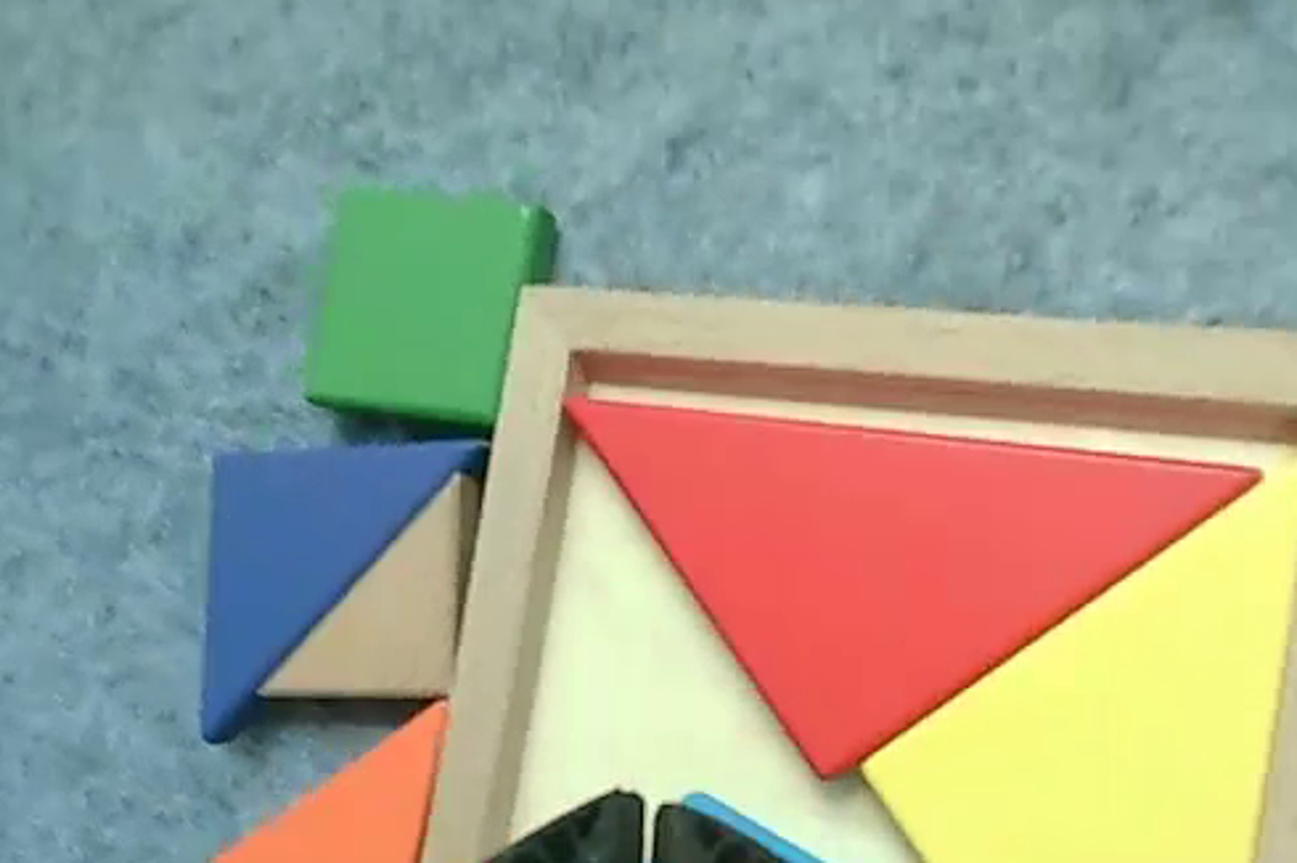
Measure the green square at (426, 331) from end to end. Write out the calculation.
Real size ≈ 3.5 cm
Edges: (413, 419), (448, 194)
Apparent size = √((448 - 413)² + (419 - 194)²) = 228 px
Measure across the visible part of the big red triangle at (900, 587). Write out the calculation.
Real size ≈ 4.1 cm
Edges: (884, 743), (916, 432)
Apparent size = √((916 - 884)² + (743 - 432)²) = 313 px
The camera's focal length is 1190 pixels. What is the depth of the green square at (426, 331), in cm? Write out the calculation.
Distance from the camera = focal length × real size / apparent size = 1190 × 3.5 / 228 = 18.3 cm
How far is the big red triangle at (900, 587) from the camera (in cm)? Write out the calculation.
Distance from the camera = focal length × real size / apparent size = 1190 × 4.1 / 313 = 15.6 cm
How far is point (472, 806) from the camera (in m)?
0.173
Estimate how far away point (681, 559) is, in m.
0.166
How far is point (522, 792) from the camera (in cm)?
17.7
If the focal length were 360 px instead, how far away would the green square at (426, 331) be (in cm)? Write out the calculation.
Distance from the camera = focal length × real size / apparent size = 360 × 3.5 / 228 = 5.5 cm
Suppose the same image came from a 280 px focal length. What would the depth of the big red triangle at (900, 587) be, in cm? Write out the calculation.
Distance from the camera = focal length × real size / apparent size = 280 × 4.1 / 313 = 3.7 cm
